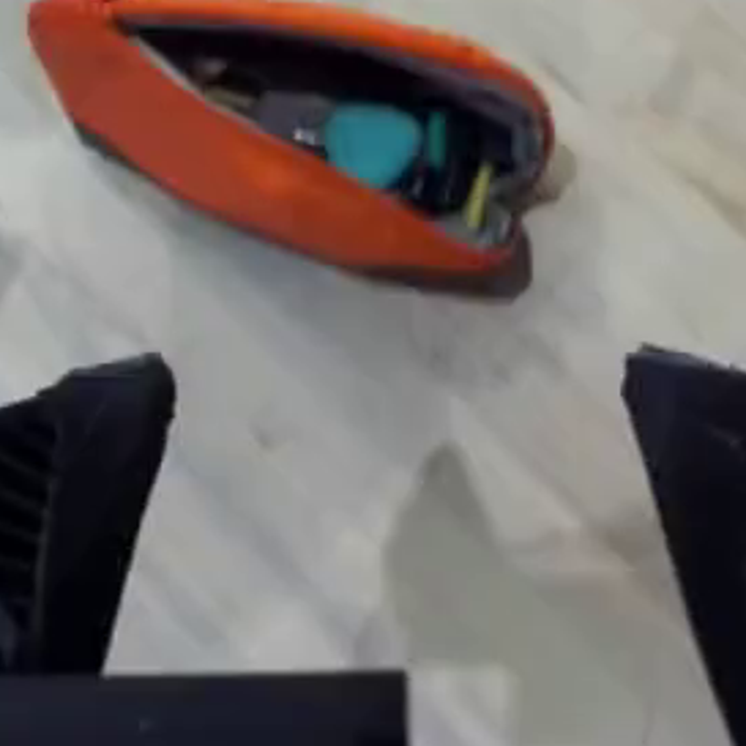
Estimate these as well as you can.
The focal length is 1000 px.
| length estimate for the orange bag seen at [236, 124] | 9 inches |
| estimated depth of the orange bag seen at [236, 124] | 15 inches |
